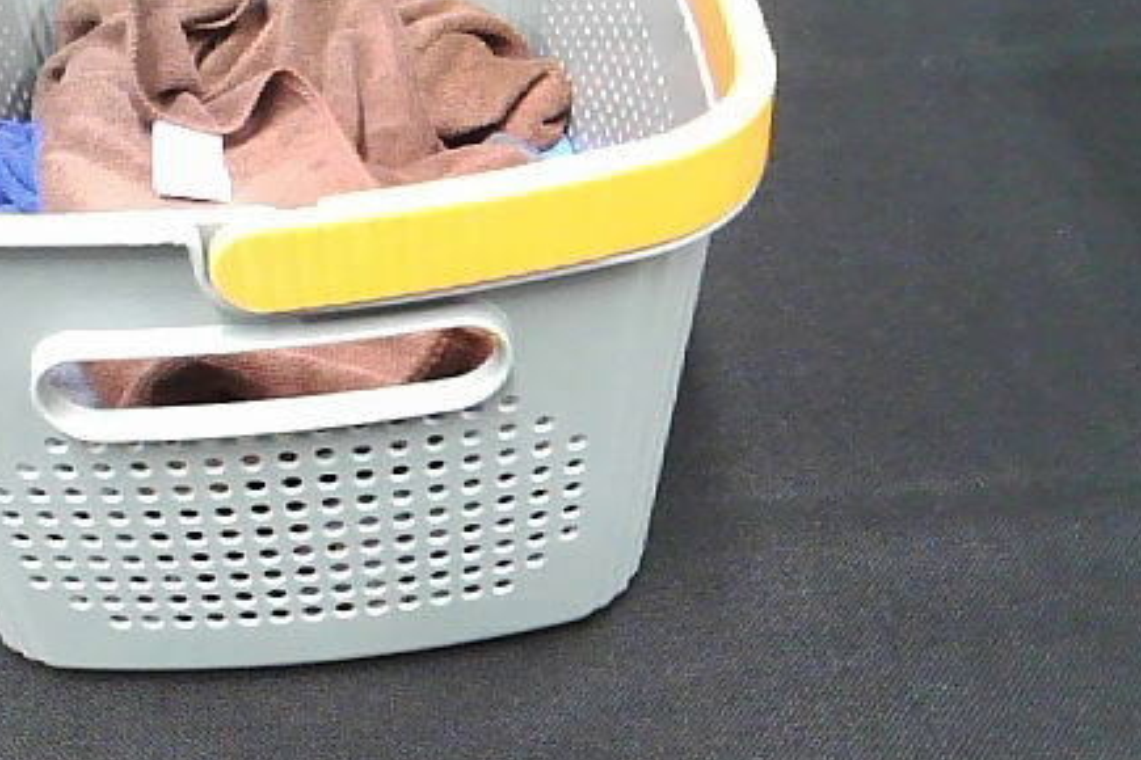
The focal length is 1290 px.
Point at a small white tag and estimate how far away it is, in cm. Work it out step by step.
Location: (190, 169)
Endpoints: (150, 162), (224, 162)
Size in the image = 224 - 150 = 74 px
Physical size: about 2.6 cm
Distance from the camera = focal length * physical size / size in the image = 1290 * 2.6 / 74 = 45.3 cm
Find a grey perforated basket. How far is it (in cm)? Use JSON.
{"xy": [323, 535], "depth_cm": 38.5}
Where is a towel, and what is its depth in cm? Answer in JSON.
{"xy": [127, 114], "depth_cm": 48.1}
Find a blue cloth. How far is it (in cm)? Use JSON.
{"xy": [3, 161], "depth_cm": 51.1}
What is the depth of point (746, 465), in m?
0.49
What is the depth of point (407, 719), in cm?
42.7
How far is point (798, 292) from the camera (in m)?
0.56
